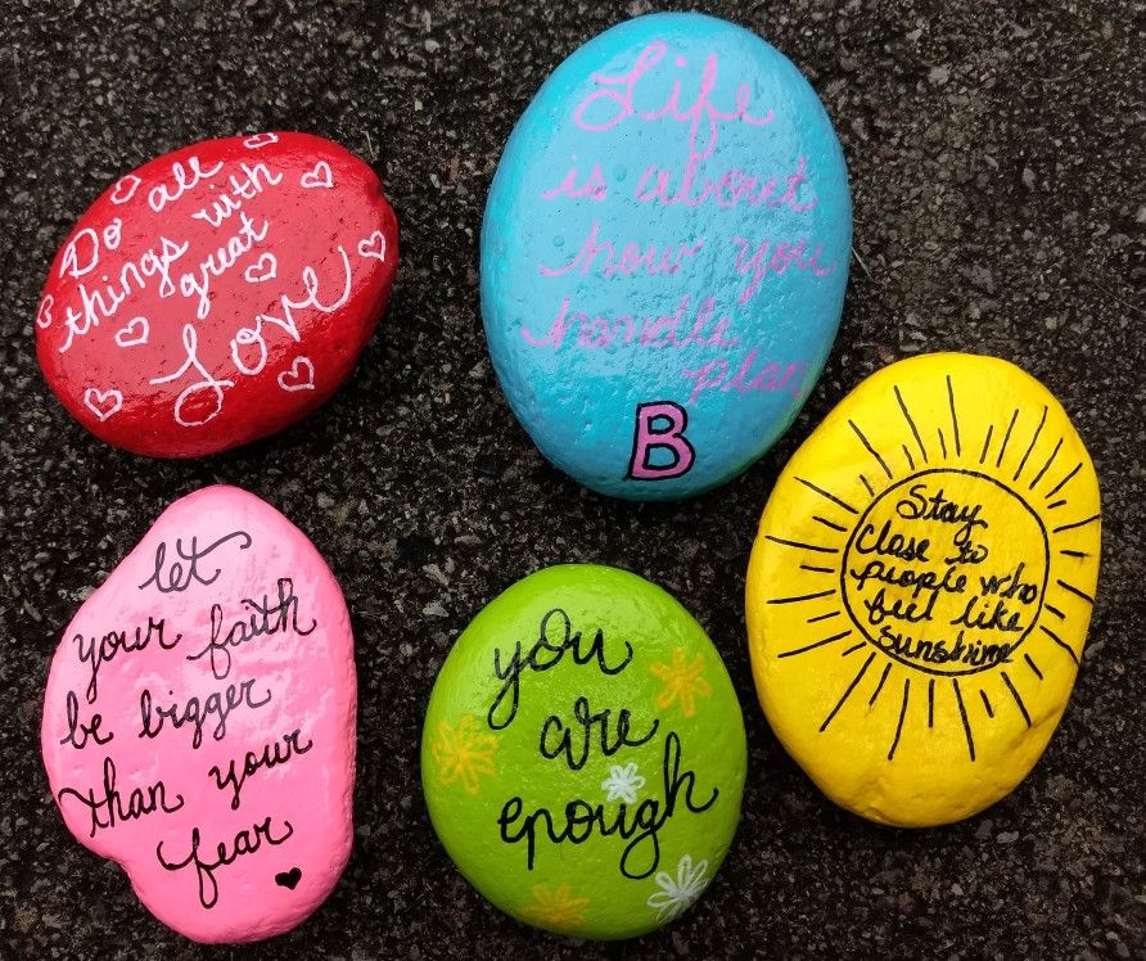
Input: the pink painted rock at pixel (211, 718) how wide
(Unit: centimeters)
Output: 6 cm
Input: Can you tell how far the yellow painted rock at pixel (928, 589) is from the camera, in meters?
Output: 0.26 m
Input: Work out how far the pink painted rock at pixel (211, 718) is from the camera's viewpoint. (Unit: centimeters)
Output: 26 cm
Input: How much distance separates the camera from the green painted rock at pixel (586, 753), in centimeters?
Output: 25 cm
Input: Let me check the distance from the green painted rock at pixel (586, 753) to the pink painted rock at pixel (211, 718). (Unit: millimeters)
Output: 74 mm
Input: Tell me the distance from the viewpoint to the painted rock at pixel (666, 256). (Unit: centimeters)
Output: 25 cm
